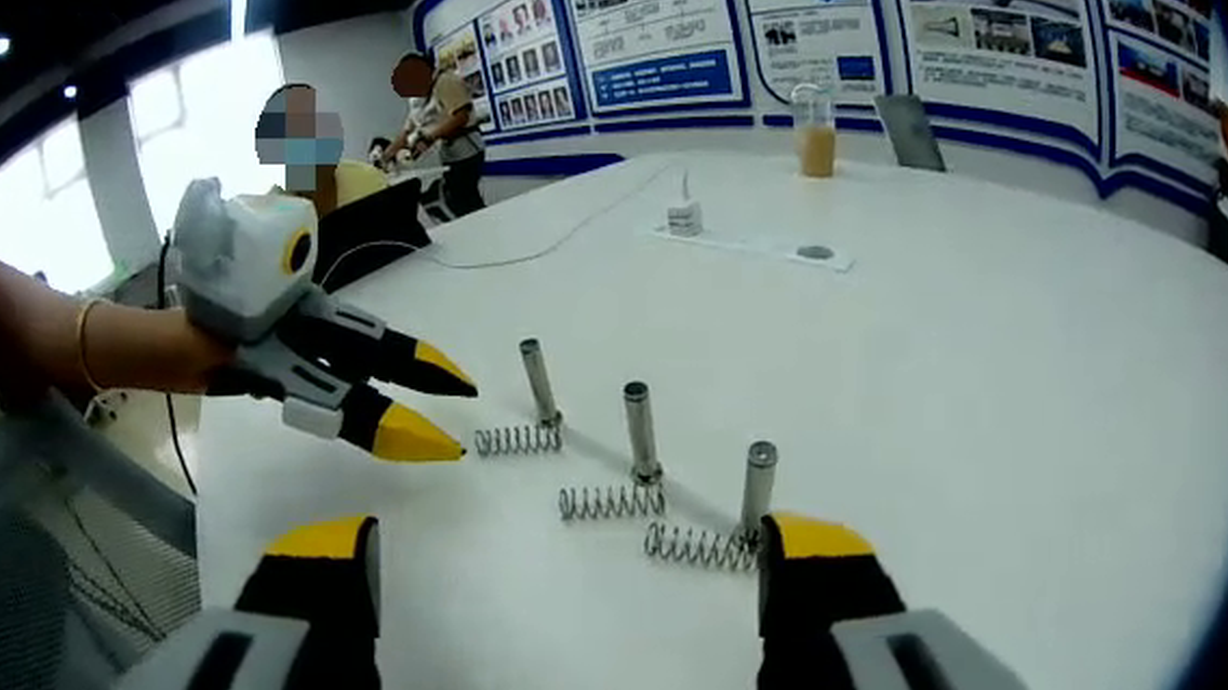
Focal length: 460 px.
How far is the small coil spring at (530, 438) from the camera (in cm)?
28.1
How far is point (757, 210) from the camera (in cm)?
60.0
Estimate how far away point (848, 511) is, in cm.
17.0
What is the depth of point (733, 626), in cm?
13.8
